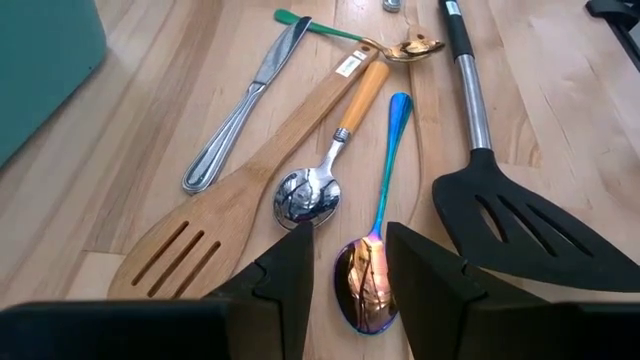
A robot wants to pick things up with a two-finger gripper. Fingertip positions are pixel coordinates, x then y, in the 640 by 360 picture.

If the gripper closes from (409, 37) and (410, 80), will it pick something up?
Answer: Yes

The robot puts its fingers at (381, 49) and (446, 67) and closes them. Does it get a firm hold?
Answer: No

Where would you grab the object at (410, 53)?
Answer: [[407, 36], [421, 82]]

